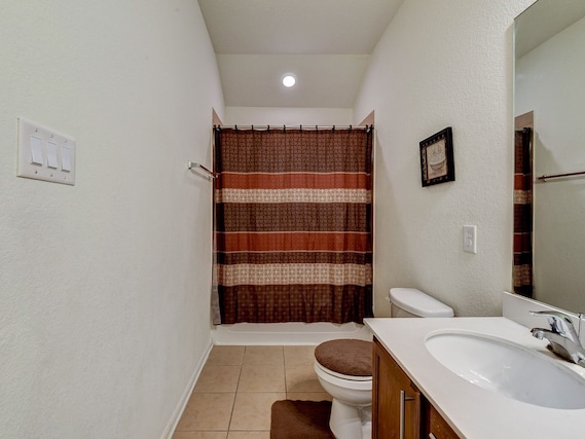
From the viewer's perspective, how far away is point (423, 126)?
158 centimetres

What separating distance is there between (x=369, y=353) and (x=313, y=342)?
1021 millimetres

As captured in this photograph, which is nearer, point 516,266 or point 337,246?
point 516,266

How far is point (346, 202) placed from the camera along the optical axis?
2.34 metres

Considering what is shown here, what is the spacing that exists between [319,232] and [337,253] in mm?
246

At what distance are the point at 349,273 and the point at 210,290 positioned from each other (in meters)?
1.23

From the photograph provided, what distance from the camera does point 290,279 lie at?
7.65 feet

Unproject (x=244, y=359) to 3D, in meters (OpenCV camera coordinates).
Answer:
(-0.39, 1.13, 2.08)

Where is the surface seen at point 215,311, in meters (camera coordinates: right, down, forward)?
(-0.69, 0.81, 2.26)

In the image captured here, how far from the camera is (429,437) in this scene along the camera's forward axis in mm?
656

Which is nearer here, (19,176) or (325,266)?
(19,176)

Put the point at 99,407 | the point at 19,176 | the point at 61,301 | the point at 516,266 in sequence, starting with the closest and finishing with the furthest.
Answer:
the point at 19,176
the point at 61,301
the point at 99,407
the point at 516,266

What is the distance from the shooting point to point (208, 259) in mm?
2132

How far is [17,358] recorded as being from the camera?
20.2 inches

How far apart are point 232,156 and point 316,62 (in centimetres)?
125

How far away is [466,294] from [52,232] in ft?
5.10

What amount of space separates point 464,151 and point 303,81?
1.91 m

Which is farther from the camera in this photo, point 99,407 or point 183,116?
point 183,116

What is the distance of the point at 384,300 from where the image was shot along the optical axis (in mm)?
2139

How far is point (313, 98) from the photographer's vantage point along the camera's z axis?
2.82 m

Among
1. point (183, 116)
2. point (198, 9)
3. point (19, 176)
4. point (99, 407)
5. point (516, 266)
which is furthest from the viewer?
point (198, 9)

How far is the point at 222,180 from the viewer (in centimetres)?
227

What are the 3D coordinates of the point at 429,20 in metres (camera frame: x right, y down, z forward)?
(0.76, -1.12, 1.50)
